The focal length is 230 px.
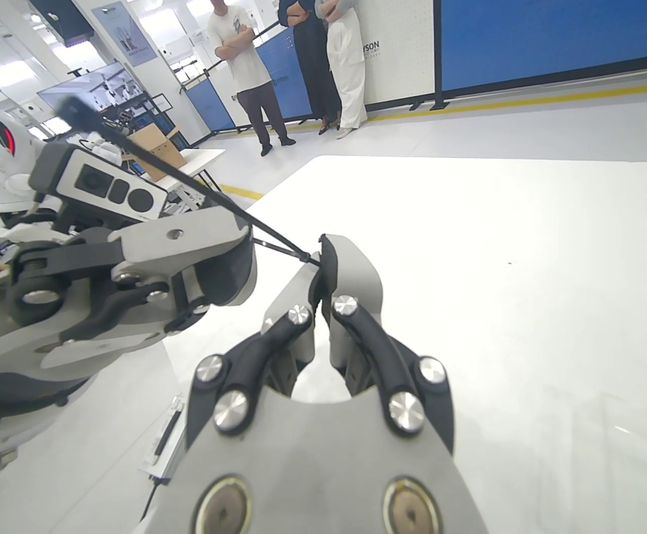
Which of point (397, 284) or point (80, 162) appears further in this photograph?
point (397, 284)

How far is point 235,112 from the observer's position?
368.4 cm

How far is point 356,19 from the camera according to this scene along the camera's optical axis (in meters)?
1.851

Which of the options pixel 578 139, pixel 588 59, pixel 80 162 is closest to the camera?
pixel 80 162

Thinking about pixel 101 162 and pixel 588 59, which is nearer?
pixel 101 162

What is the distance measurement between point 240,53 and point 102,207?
2.552m

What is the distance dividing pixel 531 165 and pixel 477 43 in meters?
2.114

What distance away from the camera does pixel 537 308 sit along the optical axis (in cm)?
22.2

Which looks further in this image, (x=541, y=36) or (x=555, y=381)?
(x=541, y=36)

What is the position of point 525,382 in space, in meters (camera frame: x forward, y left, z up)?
(0.191, -0.157, -0.112)

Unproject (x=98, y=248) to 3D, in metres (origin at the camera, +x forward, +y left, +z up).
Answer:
(0.093, 0.100, 0.001)

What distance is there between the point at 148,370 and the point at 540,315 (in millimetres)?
1599

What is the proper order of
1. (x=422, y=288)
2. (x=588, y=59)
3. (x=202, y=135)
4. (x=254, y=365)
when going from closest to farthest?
1. (x=254, y=365)
2. (x=422, y=288)
3. (x=588, y=59)
4. (x=202, y=135)

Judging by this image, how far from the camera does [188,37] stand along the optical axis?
11.739 ft

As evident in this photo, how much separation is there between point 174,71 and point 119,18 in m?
0.741

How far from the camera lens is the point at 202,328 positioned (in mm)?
351

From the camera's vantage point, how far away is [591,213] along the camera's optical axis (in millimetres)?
264

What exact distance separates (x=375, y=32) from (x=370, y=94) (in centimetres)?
47.9

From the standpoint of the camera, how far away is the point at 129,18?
3.090 metres

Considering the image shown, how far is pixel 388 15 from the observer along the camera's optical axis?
186.9 cm

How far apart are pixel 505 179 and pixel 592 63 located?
2.132 m

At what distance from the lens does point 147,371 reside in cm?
115.1

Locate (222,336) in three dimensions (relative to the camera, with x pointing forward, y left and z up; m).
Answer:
(0.329, 0.175, -0.127)
